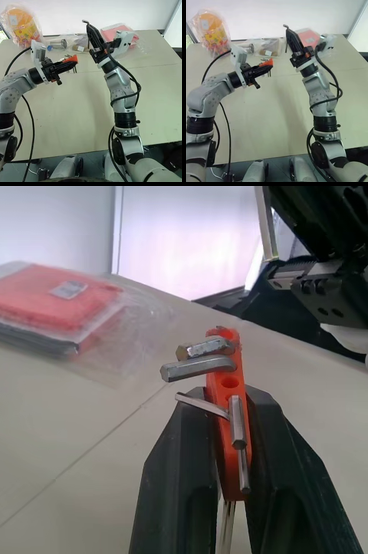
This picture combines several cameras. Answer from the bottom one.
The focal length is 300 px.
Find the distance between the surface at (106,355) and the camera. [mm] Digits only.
458
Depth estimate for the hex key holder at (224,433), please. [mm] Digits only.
69
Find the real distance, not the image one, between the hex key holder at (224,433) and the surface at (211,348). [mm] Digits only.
22
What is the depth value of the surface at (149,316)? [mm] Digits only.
554
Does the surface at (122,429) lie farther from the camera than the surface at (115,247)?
No
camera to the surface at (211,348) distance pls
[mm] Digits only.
77
